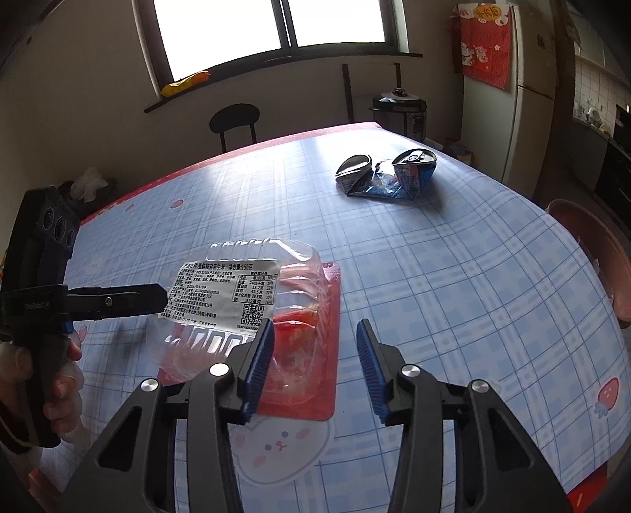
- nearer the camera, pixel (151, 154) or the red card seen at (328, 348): the red card seen at (328, 348)
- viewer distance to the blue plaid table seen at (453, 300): 15.9 cm
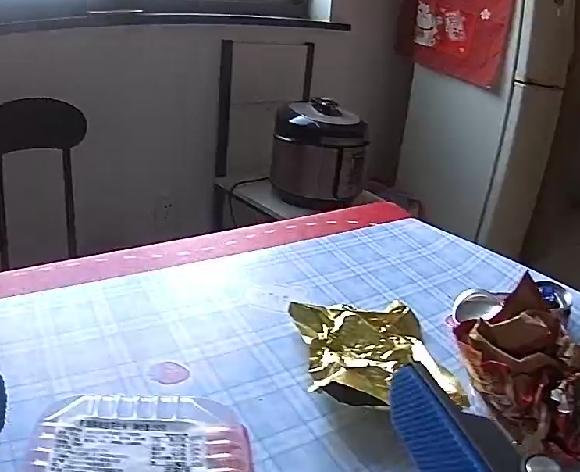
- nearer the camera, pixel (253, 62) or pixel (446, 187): pixel (253, 62)
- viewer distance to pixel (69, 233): 97.4 cm
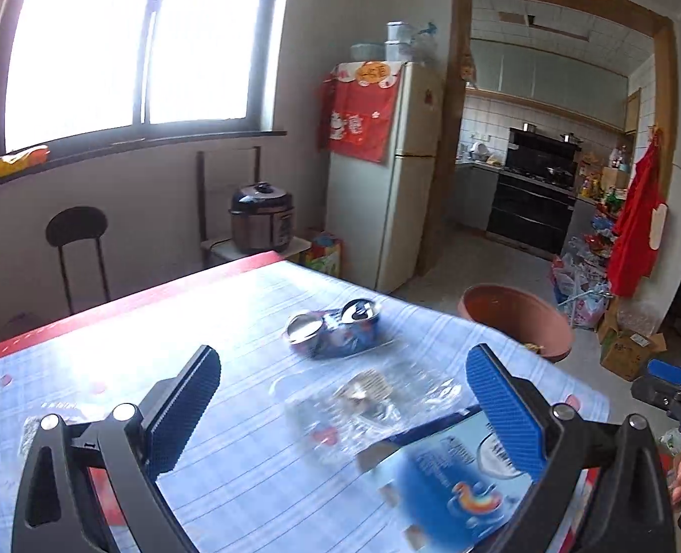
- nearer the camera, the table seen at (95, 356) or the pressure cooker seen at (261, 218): the table
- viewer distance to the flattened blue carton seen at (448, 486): 18.4 cm
